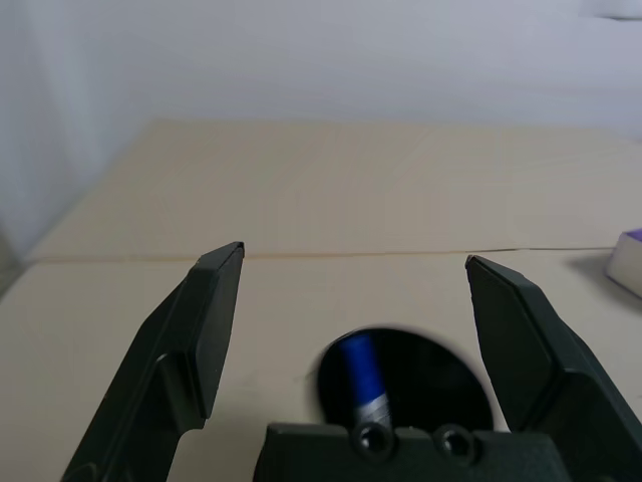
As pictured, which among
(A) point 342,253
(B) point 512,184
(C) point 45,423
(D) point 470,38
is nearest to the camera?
(C) point 45,423

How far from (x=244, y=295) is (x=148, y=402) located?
300 mm

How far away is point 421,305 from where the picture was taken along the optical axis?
36.4cm

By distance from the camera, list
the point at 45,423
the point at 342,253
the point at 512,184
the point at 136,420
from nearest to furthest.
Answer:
the point at 136,420
the point at 45,423
the point at 342,253
the point at 512,184

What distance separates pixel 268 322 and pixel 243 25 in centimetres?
63.7

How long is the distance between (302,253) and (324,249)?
2.5 centimetres

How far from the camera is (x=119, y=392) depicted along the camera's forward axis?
7.2 centimetres

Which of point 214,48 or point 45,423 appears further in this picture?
point 214,48

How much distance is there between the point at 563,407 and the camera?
79 mm

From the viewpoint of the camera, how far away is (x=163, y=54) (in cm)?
74.4

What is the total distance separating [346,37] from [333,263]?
56.3cm

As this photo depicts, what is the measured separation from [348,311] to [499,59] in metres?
0.753

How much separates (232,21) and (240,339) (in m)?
0.656

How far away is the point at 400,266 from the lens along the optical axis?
413mm

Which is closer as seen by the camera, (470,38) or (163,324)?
(163,324)

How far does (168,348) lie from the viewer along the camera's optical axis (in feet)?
0.266

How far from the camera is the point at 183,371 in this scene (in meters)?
0.083

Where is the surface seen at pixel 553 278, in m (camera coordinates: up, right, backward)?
(-0.036, 0.254, -0.428)

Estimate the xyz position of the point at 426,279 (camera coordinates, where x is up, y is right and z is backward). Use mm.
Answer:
(-34, 107, -397)

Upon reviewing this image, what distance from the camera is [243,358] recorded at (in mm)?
311

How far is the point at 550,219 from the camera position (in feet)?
1.655

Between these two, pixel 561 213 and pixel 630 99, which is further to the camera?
pixel 630 99

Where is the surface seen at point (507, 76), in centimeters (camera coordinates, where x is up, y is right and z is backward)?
(37.0, 40.9, -85.6)
